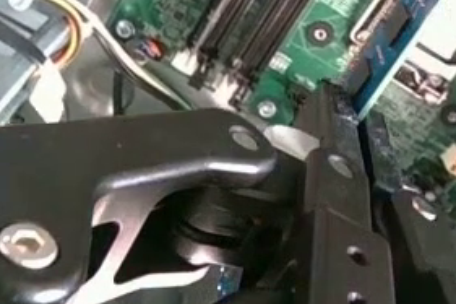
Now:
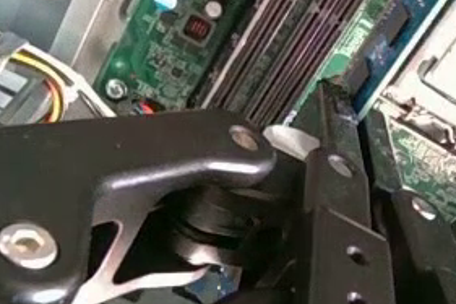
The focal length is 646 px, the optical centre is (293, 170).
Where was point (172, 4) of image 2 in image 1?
out of view
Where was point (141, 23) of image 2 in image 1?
out of view
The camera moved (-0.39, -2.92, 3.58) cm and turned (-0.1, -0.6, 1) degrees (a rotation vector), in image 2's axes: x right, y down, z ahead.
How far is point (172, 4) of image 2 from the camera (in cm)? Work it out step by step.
Match in image 1: out of view, so can't triangulate
Depth by eye ≈ 22.0 cm
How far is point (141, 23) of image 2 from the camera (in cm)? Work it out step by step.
Match in image 1: out of view, so can't triangulate
Depth by eye ≈ 23.2 cm
